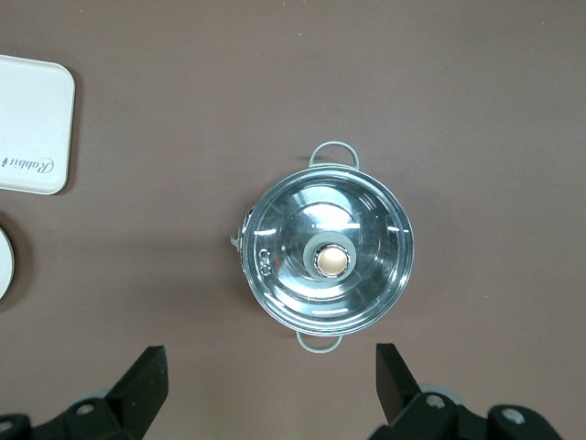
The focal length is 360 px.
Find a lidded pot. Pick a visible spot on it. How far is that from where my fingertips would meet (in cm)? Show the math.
Where the fingertips would meet: pixel (271, 350), depth ≈ 16.4 cm
Lidded pot: pixel (327, 258), depth ≈ 44.4 cm
Forward = object depth - fingertip depth = 44.4 - 16.4 = 28.0 cm
Right of the fingertips ≈ 5.1 cm
Down from the fingertips ≈ -1.4 cm
Distance = sqrt(forward^2 + right^2 + down^2) = sqrt(28.0^2 + 5.1^2 + (-1.4)^2) = 28.5 cm
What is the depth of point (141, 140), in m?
0.608
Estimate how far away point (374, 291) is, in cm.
54.6
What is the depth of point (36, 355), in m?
0.638
